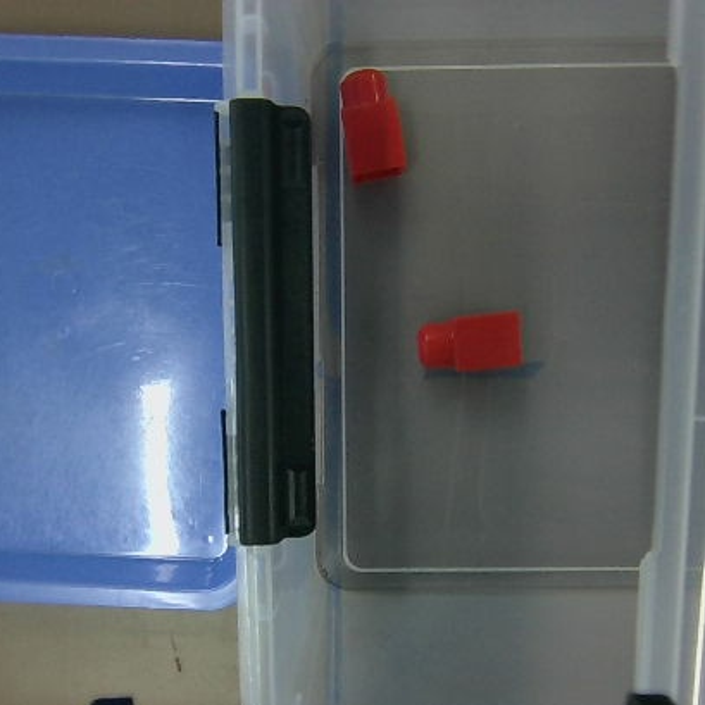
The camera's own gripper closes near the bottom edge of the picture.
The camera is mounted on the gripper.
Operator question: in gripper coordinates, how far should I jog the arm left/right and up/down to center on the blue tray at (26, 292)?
19.5 centimetres left / 9.9 centimetres up
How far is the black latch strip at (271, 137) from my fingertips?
22.7 centimetres
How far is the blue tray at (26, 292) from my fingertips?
40.7 centimetres
